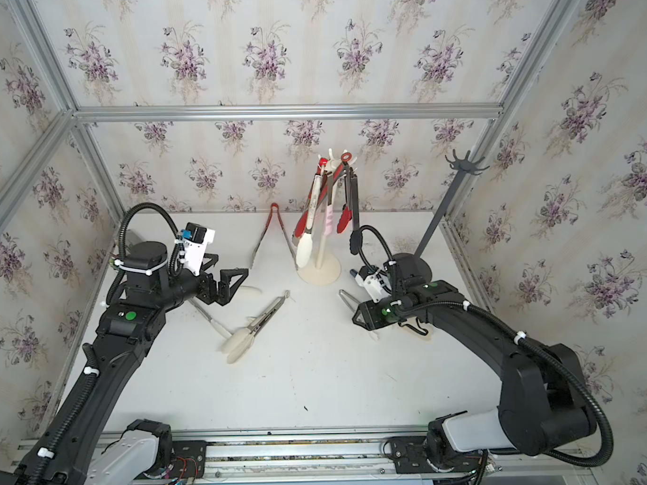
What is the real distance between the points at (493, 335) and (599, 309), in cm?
42.1
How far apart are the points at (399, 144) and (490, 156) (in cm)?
27.6
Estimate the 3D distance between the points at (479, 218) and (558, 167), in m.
0.313
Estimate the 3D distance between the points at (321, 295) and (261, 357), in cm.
25.7
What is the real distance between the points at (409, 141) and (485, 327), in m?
0.721
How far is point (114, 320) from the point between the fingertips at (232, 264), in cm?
26.9
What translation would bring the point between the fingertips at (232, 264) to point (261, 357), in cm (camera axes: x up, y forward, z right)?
-25.2, 17.2, 5.4
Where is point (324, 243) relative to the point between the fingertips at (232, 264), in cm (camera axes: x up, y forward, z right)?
4.5, 24.9, 23.1
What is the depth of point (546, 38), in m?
0.816
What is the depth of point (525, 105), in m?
0.925
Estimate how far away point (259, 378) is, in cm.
86.2
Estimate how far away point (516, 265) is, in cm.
95.4
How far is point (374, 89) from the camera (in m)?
0.961
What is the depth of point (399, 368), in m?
0.900
